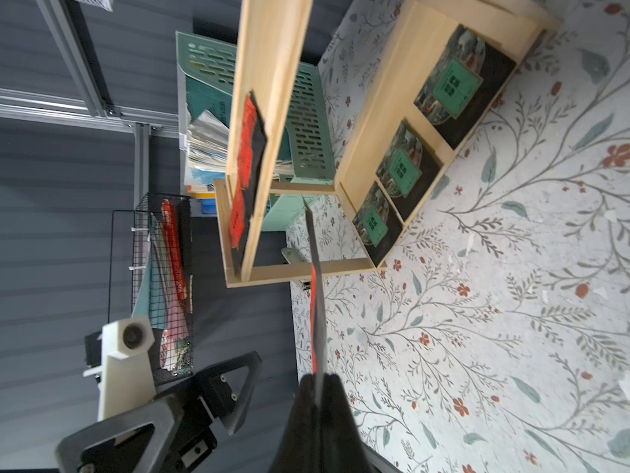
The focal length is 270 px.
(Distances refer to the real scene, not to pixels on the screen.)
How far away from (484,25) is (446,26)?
48 mm

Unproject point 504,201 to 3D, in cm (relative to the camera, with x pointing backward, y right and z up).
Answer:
(-25.8, 18.2, 3.2)

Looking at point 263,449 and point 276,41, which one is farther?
point 263,449

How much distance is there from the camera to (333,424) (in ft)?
0.23

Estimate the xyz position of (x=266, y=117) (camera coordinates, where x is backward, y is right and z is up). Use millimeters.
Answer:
(-215, -38, 87)

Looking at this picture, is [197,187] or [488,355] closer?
[488,355]

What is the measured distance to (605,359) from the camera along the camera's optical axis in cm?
19.7

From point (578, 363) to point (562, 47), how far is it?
0.773 ft

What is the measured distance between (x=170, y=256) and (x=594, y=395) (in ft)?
2.10

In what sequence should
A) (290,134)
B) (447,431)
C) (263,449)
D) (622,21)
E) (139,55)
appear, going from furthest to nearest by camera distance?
(263,449) → (139,55) → (290,134) → (447,431) → (622,21)

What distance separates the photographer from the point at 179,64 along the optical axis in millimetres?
474

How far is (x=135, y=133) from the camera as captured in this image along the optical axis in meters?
0.73

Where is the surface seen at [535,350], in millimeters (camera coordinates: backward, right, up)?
(-237, 194, -93)

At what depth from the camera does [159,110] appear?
0.74 m

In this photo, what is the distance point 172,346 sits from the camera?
0.56m

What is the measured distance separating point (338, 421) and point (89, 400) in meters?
0.78

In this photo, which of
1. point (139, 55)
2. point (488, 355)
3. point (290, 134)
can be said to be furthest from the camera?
point (139, 55)

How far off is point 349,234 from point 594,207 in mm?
343

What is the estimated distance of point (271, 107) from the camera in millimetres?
201

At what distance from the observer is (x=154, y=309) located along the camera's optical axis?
54.3 centimetres

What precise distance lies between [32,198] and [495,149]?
897 millimetres

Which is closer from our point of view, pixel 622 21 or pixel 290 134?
pixel 622 21

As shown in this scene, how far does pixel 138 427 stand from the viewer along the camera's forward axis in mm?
198
